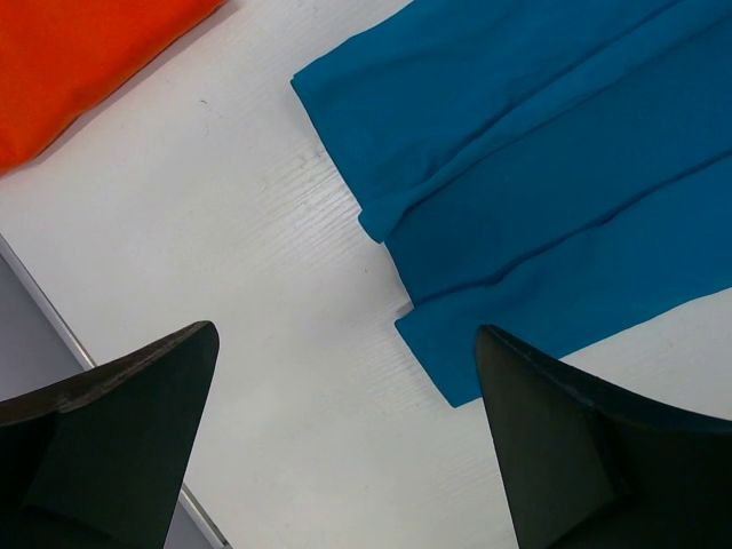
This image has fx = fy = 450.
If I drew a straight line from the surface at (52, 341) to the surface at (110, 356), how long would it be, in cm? 6.8
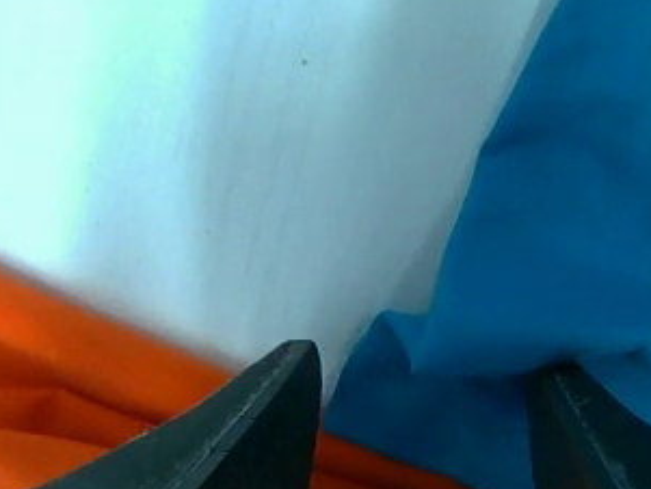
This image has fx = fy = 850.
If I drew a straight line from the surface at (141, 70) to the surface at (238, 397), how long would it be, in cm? 5.7
